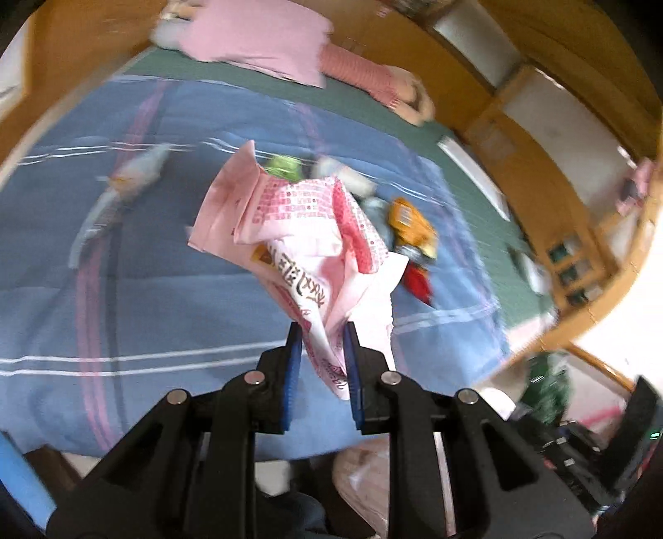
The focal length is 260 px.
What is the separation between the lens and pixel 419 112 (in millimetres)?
987

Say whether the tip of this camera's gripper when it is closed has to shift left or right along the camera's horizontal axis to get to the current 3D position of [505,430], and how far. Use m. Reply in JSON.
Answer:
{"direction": "right", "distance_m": 0.053}

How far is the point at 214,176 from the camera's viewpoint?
1.052 feet

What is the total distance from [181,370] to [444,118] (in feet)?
6.414

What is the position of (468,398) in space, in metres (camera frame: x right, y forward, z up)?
(0.047, 0.063, -0.042)

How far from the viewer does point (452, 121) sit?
144.6cm

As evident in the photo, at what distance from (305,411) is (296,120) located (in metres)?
0.551

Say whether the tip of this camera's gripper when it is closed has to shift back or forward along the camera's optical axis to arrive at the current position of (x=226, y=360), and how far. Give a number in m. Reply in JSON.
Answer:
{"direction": "forward", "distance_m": 0.092}

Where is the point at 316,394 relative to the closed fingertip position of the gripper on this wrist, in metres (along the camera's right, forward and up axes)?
(-0.004, 0.118, -0.102)

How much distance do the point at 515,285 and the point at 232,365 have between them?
0.897 meters

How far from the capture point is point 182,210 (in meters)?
0.274

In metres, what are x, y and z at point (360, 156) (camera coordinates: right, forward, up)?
(0.092, 0.541, 0.252)

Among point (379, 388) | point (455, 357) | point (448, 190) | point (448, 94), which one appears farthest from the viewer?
point (448, 94)

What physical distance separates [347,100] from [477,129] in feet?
4.371

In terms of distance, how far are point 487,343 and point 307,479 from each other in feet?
1.481

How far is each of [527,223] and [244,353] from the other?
63.31 inches

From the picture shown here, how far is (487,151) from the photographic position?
135.3 cm

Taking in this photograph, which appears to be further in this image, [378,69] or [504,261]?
[378,69]

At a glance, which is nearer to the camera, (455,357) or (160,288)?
(160,288)

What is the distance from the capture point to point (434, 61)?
3.394ft

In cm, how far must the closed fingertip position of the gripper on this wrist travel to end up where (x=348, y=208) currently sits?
6.8

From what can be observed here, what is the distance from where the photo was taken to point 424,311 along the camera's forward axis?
38.8cm

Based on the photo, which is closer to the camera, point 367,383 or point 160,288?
point 367,383

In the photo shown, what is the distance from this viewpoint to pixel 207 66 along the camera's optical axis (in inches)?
19.26

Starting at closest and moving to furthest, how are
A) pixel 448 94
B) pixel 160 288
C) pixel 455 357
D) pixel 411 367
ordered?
pixel 160 288
pixel 411 367
pixel 455 357
pixel 448 94

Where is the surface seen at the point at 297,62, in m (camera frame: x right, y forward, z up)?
(-0.072, 0.604, 0.635)

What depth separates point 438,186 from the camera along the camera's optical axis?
0.693 meters
